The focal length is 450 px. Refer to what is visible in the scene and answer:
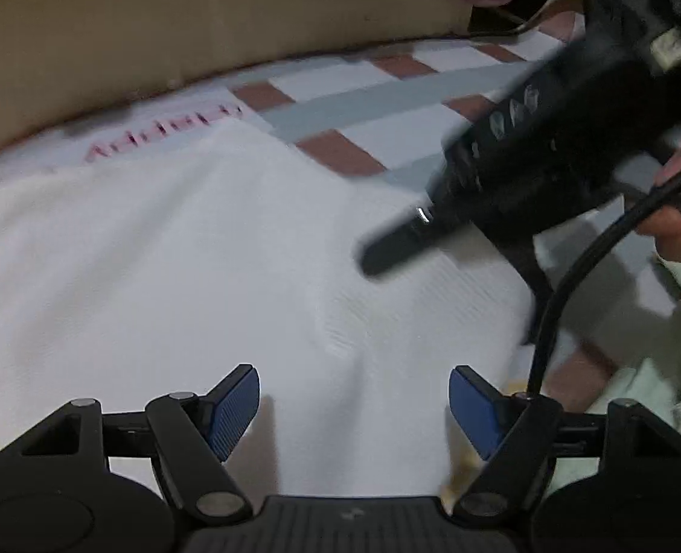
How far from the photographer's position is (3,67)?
291 millimetres

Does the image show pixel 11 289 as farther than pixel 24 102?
No

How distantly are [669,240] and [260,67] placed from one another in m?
0.456

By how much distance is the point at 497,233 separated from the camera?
194 millimetres

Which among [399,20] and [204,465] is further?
[399,20]

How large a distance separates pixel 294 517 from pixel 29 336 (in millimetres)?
253

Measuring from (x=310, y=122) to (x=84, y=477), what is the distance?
0.411 metres

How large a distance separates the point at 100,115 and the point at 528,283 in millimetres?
418

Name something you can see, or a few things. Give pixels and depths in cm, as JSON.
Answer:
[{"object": "white garment", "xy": [200, 282], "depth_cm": 27.2}, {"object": "checked sheet", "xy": [375, 96], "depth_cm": 47.5}]

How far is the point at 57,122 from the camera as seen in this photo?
0.363m

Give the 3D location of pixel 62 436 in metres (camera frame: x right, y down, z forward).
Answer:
(-0.062, 0.036, 0.082)

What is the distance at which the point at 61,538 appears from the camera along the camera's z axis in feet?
0.157

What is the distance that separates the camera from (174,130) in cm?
39.8

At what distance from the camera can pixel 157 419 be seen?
0.289ft

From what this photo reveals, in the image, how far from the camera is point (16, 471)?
60mm

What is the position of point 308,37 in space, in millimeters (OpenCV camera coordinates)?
(-37, -268, 455)

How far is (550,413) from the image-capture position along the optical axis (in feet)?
0.295

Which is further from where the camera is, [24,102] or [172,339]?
[24,102]
